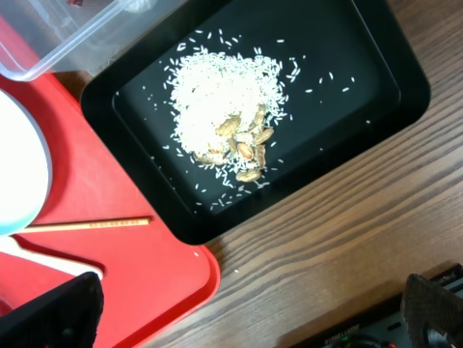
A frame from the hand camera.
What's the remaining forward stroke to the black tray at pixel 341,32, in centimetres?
Roughly 24.0 centimetres ahead of the tips.
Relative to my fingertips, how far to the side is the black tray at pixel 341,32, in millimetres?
Best guess: 80 millimetres right.
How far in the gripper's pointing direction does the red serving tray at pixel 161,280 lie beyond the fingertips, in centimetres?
Around 21.8 centimetres forward.
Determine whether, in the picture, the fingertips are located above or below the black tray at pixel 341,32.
The fingertips appear below the black tray at pixel 341,32 in the picture.
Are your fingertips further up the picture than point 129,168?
No.
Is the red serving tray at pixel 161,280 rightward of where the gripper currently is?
no
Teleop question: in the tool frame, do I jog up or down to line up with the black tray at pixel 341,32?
In the gripper frame, the vertical direction toward the black tray at pixel 341,32 is up.
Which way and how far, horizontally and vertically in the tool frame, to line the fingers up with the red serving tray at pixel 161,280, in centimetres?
Move the gripper 11.1 centimetres left and 20.5 centimetres down.
